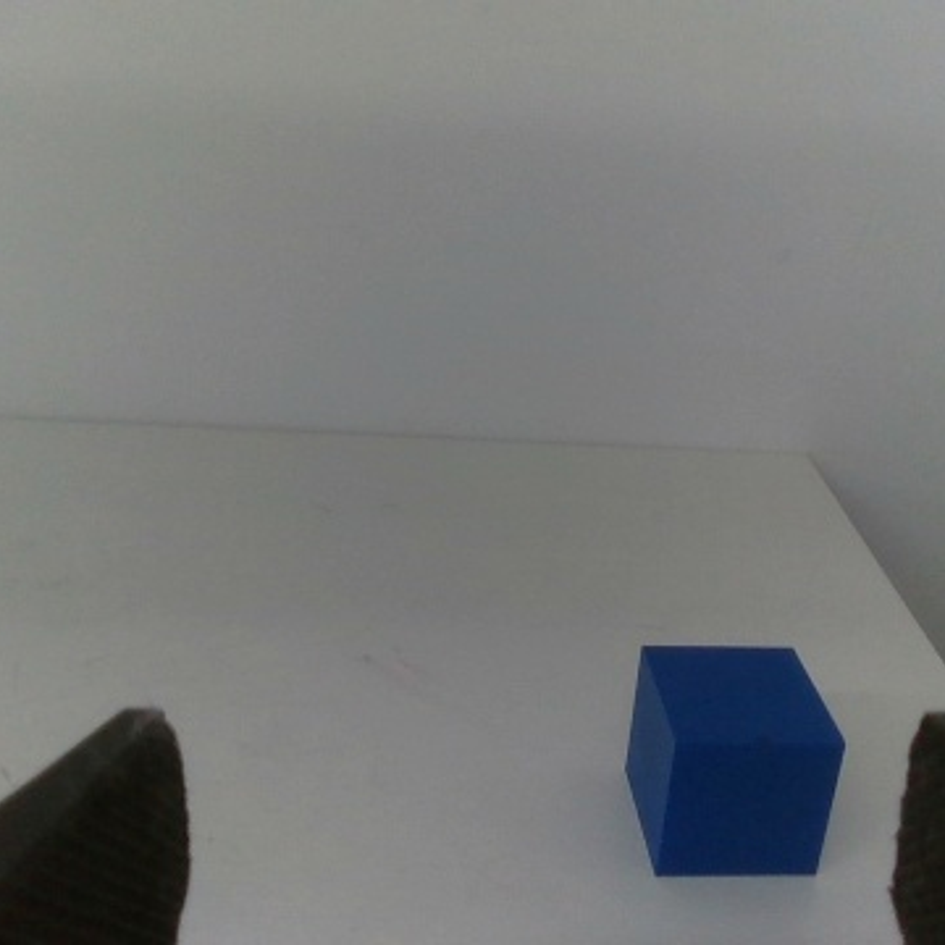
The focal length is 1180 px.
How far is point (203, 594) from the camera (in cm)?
49.5
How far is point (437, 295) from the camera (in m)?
0.62
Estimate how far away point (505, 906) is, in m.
0.34
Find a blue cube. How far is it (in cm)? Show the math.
Pixel: (736, 744)
Edges: (736, 649), (736, 872)
Size in the image = 872 - 649 = 223 px
Physical size ~ 6.6 cm
Depth = focal length * physical size / size in the image = 1180 * 6.6 / 223 = 34.9 cm
